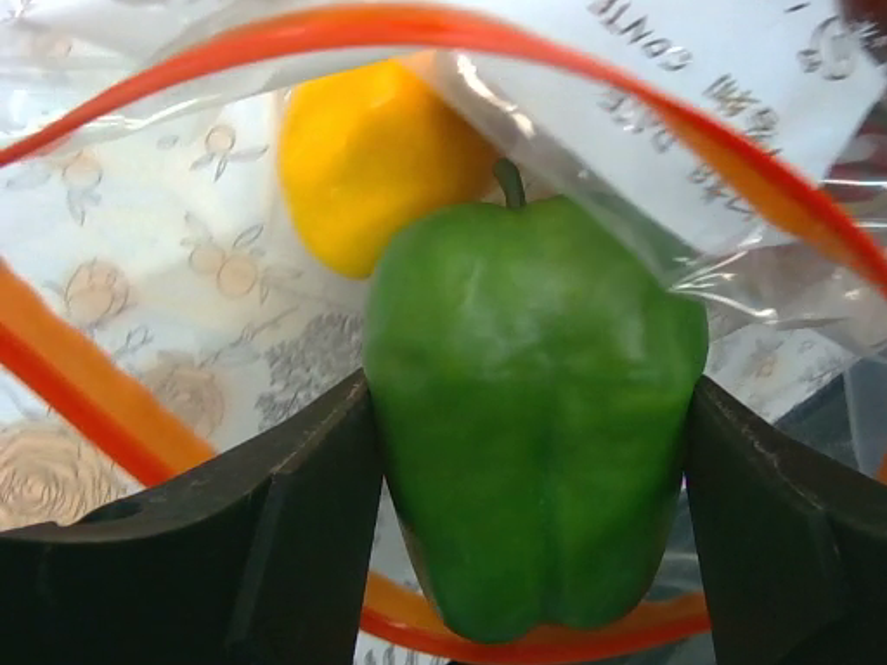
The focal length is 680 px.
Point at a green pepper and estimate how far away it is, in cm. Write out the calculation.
Position in the image: (532, 362)
Edges: (368, 376), (682, 440)
Span in pixels = √((682 − 368)² + (440 − 376)²) = 320 px
Physical span ≈ 6.1 cm
Distance from the camera = focal length × physical span ÷ span in pixels = 680 × 6.1 ÷ 320 = 13.0 cm
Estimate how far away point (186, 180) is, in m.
0.203
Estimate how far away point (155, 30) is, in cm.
19.9
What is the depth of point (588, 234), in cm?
12.3
